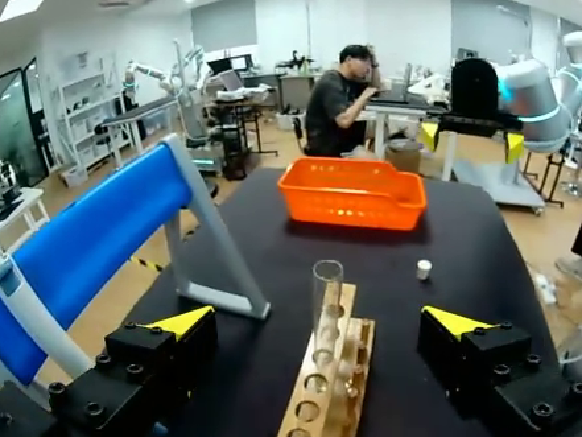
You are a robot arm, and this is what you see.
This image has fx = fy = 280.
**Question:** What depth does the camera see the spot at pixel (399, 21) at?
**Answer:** approximately 3814 mm

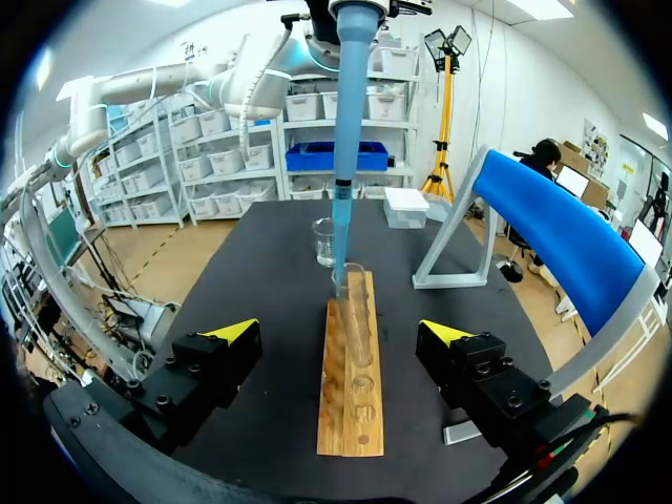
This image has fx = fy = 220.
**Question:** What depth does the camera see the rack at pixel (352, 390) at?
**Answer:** approximately 178 mm

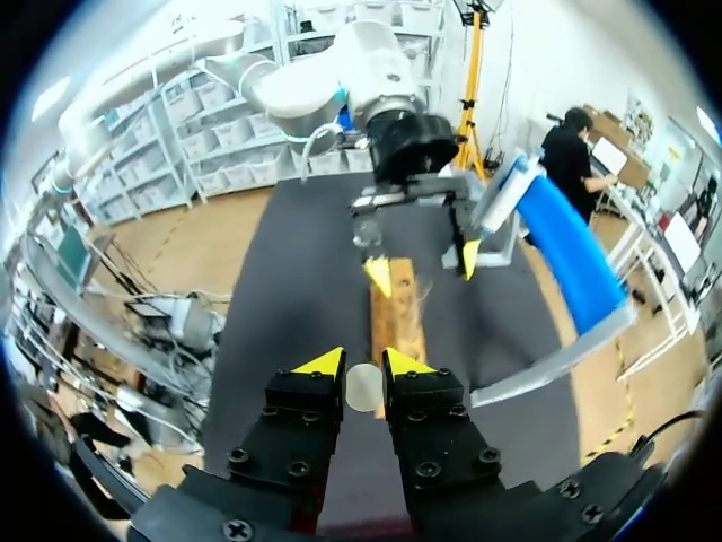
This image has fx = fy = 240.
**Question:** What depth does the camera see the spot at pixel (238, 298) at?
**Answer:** approximately 454 mm

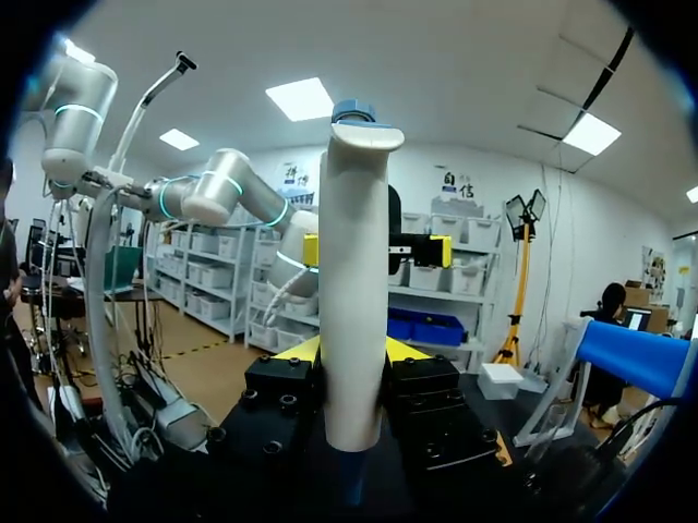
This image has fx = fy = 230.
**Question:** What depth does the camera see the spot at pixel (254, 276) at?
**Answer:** approximately 2261 mm

